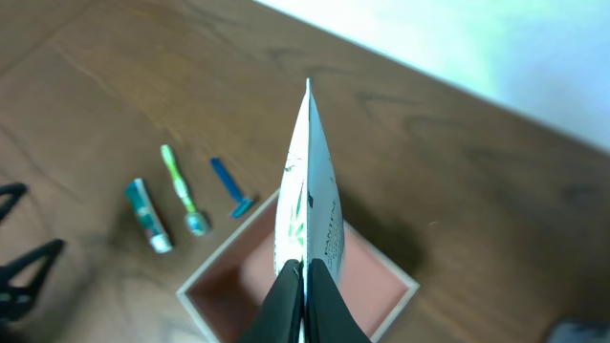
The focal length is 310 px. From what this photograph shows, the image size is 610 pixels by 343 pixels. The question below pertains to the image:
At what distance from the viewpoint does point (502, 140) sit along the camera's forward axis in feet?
1.561

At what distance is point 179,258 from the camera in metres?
0.469

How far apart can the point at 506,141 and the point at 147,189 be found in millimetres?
583

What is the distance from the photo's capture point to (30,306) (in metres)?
0.318

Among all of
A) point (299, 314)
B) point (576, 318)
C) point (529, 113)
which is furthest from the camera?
point (529, 113)

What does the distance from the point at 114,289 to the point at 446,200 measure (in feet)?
1.683

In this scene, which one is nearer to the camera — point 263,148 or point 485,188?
point 485,188

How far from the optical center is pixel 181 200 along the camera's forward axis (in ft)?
1.665

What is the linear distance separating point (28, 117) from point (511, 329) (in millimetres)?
911

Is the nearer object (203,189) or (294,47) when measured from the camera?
(203,189)

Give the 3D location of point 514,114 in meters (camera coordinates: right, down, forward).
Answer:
(0.331, -0.091, 0.489)

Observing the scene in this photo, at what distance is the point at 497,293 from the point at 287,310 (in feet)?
1.419

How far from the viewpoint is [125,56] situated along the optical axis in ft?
2.167

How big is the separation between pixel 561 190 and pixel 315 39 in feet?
1.568

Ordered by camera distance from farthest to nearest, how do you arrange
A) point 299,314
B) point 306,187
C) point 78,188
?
point 78,188
point 306,187
point 299,314

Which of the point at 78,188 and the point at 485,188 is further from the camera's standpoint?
the point at 78,188

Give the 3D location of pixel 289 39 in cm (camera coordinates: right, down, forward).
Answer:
(-3.2, -26.3, 61.7)

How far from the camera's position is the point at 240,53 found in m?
0.620

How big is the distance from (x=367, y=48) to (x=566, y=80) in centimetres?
30.5

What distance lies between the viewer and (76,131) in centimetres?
59.5

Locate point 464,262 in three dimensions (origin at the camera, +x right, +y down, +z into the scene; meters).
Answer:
(0.213, 0.122, 0.416)

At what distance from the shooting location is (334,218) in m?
0.114

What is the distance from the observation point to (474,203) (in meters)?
0.445
